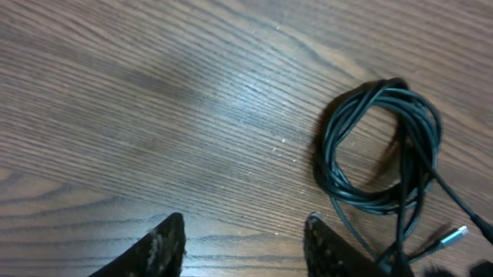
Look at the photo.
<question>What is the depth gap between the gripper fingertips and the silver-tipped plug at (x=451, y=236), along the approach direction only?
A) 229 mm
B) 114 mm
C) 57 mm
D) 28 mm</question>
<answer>B)</answer>
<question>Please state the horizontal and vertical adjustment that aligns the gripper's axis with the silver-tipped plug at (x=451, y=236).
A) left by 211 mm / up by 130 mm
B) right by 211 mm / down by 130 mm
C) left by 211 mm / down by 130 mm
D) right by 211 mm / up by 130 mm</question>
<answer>B)</answer>
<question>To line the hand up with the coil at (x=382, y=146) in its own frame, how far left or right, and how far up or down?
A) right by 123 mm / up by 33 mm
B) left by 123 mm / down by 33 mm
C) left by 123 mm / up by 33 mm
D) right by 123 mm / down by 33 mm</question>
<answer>D)</answer>
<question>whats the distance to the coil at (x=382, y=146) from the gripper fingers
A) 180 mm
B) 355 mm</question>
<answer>A)</answer>
